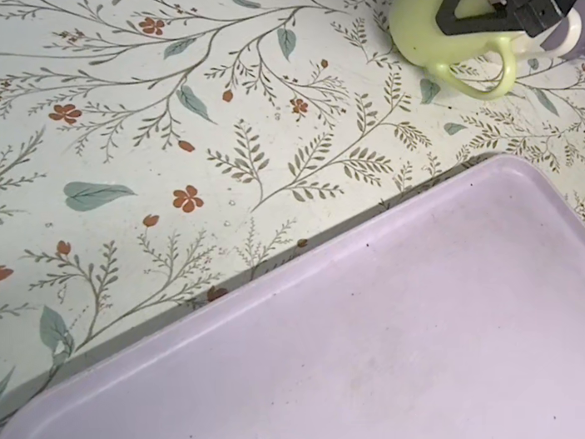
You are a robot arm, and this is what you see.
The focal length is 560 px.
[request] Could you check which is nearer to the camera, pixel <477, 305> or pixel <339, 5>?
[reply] pixel <477, 305>
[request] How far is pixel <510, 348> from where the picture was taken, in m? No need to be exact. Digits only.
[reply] 0.34
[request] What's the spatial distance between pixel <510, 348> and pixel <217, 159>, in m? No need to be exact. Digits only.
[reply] 0.22
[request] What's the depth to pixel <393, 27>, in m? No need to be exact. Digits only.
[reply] 0.44
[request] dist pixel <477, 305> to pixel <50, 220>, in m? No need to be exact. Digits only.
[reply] 0.25
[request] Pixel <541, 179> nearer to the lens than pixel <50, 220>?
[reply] no
